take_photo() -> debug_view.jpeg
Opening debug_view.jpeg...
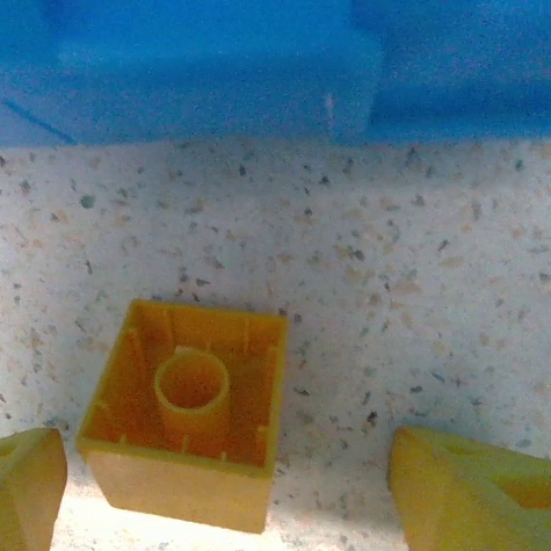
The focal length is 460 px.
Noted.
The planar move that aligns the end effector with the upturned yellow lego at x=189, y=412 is 0.006 m left and 0.019 m up.
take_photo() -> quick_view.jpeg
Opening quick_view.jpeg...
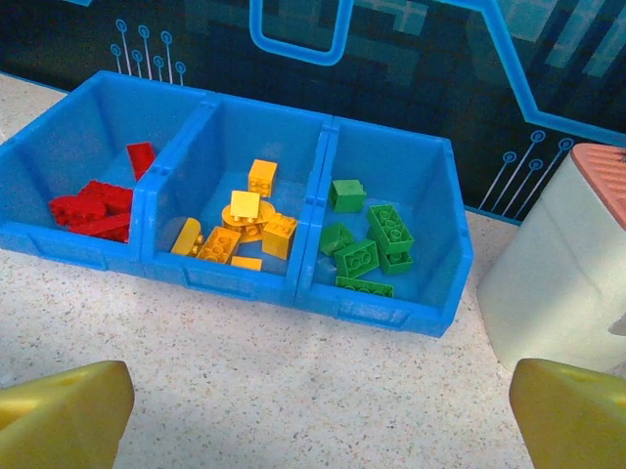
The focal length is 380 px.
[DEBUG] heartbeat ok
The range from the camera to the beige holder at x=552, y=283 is 0.328 m.
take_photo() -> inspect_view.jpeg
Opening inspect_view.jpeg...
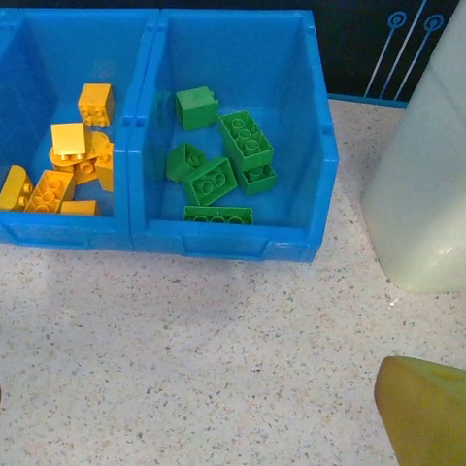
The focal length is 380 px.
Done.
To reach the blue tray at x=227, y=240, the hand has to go right.
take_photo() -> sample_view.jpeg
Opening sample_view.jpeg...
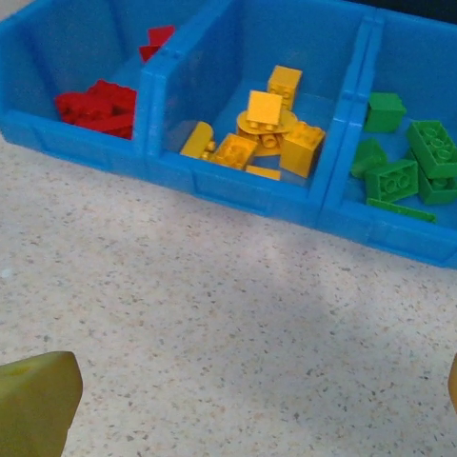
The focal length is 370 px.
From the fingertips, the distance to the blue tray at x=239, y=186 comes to 0.227 m.
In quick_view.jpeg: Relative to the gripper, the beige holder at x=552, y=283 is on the right.
